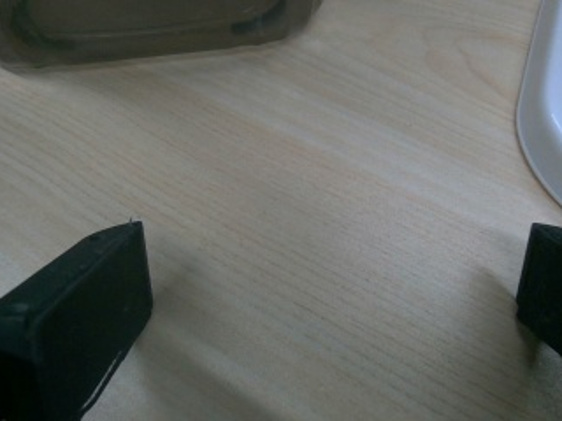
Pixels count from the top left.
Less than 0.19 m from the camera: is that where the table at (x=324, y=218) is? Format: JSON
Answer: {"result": true}
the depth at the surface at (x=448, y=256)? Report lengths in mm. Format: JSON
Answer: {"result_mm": 101}
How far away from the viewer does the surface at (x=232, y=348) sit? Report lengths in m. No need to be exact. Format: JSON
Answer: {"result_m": 0.09}
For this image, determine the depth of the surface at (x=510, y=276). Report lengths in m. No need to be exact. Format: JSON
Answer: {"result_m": 0.10}
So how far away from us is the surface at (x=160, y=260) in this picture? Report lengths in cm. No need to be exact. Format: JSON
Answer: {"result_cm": 10}
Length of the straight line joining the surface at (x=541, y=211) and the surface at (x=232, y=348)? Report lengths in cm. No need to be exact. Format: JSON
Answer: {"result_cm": 9}
